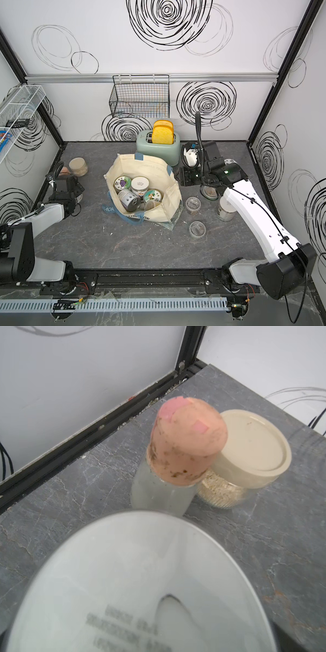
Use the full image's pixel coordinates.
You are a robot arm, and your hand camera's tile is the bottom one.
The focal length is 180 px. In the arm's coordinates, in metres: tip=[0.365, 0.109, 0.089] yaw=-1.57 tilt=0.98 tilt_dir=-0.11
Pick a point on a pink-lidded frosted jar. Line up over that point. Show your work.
Pink-lidded frosted jar: pixel (187, 439)
Going straight down, the gripper lands at: (123, 595)
Error right in the image ~ 0.024 m
Error up in the image ~ 0.076 m
Image right, in the arm's axes = (cos(yaw), sin(yaw)) = (cos(-1.57), sin(-1.57)) = (0.001, -1.000)
Image up, in the arm's axes = (-sin(yaw), cos(yaw)) = (1.000, 0.001)
Move = error right * image right + error up * image up = 0.024 * (0.001, -1.000) + 0.076 * (1.000, 0.001) = (0.076, -0.024) m
Target = tip + move = (0.365, 0.109) + (0.076, -0.024) = (0.441, 0.085) m
Length of the move = sqrt(0.076**2 + (-0.024)**2) = 0.080 m
Lined up to begin with (within 0.02 m)? 0.080 >= 0.02, so no
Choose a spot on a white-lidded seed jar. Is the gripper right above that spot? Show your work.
White-lidded seed jar: pixel (256, 446)
Going straight down, the gripper lands at: (123, 595)
Error right in the image ~ 0.114 m
Error up in the image ~ 0.117 m
Image right, in the arm's axes = (cos(yaw), sin(yaw)) = (cos(-1.57), sin(-1.57)) = (0.001, -1.000)
Image up, in the arm's axes = (-sin(yaw), cos(yaw)) = (1.000, 0.001)
Move = error right * image right + error up * image up = 0.114 * (0.001, -1.000) + 0.117 * (1.000, 0.001) = (0.117, -0.114) m
Target = tip + move = (0.365, 0.109) + (0.117, -0.114) = (0.482, -0.005) m
Length of the move = sqrt(0.117**2 + (-0.114)**2) = 0.163 m
Lined up (within 0.02 m)? 0.163 >= 0.02, so no
